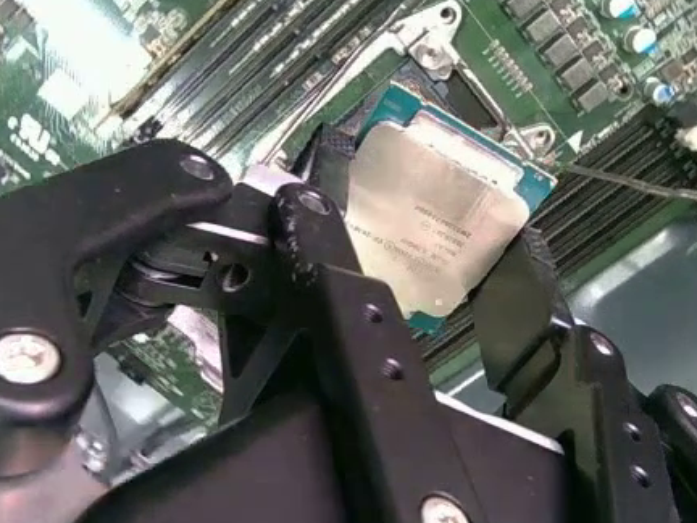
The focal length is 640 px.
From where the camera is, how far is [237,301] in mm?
110

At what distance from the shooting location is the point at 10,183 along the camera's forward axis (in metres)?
0.241

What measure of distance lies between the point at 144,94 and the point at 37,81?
1.46 inches

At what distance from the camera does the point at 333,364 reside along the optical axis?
80 mm

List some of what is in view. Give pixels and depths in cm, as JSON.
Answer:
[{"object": "cpu", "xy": [441, 226], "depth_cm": 15.0}]

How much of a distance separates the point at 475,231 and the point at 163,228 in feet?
0.258

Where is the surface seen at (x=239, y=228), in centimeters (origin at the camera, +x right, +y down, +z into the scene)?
(-1.8, -0.6, 10.9)

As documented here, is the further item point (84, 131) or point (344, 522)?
point (84, 131)

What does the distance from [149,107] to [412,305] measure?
123 millimetres

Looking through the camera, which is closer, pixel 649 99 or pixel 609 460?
pixel 609 460

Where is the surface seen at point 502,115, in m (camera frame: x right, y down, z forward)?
(0.055, -0.052, 0.225)

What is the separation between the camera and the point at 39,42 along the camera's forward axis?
21.7cm

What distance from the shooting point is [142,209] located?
0.307 feet

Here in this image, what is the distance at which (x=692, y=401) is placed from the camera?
0.115 meters

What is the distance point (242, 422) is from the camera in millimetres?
76

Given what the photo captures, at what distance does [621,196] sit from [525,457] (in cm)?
18.0

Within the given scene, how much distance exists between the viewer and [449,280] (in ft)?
0.519

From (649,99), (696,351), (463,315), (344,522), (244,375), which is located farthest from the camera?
(463,315)
